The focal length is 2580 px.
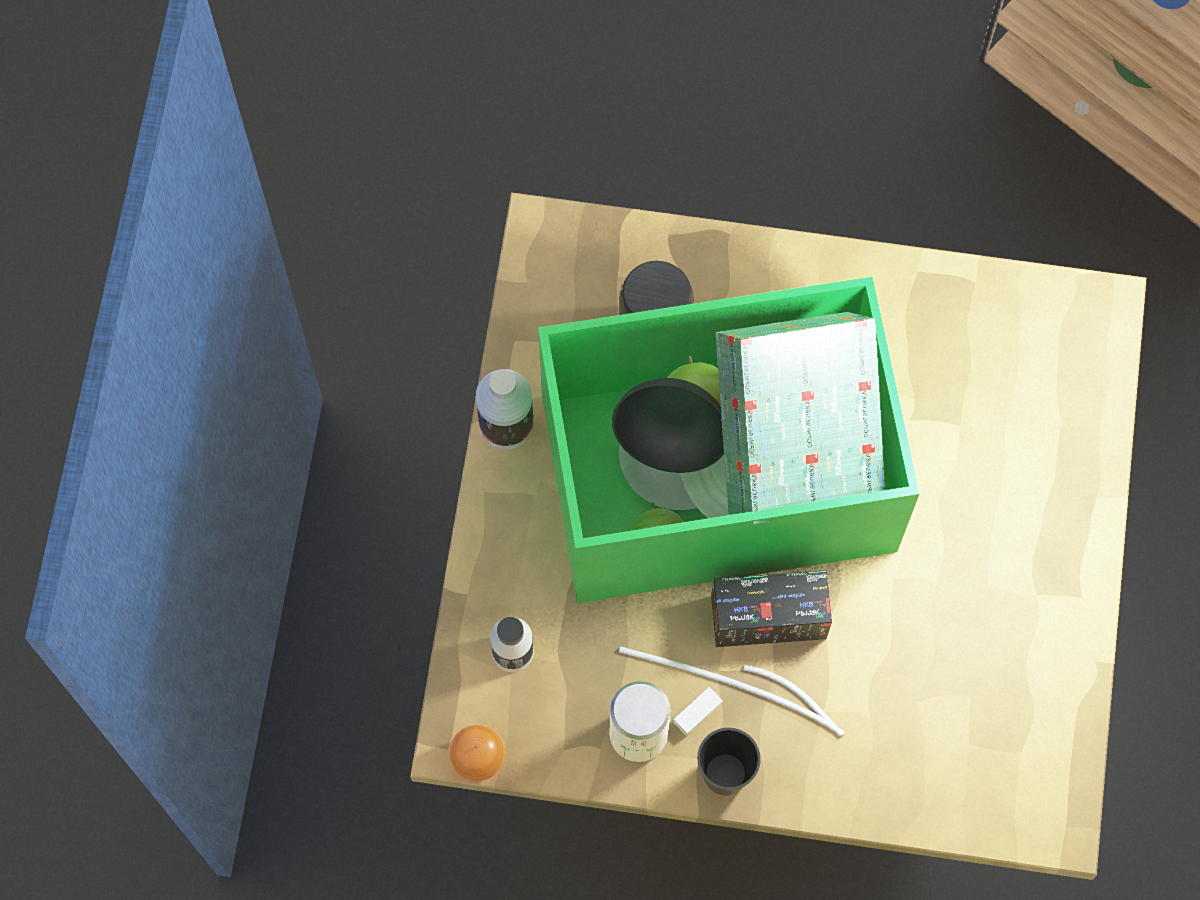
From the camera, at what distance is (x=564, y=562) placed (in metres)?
3.01

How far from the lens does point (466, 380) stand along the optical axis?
13.250ft

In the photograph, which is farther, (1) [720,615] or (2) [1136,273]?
(2) [1136,273]

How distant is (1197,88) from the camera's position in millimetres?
3900

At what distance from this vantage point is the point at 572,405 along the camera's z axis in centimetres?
306.8

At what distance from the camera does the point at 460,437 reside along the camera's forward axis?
13.149 ft

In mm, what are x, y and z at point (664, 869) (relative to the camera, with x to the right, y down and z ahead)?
(95, 617, 3788)

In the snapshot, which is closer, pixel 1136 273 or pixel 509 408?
pixel 509 408

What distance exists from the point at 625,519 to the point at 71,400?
1.33 metres

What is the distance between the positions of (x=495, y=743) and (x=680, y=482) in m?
0.39

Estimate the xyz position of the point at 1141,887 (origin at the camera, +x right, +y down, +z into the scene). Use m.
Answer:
(0.795, 0.642, 3.781)

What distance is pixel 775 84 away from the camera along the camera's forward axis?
4.21 metres

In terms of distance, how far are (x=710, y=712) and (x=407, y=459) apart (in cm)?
117.9

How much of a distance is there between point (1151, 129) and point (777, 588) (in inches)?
57.00

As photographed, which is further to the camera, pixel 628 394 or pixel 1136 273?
pixel 1136 273

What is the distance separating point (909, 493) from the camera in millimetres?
2805

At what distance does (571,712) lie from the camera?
2.95 m
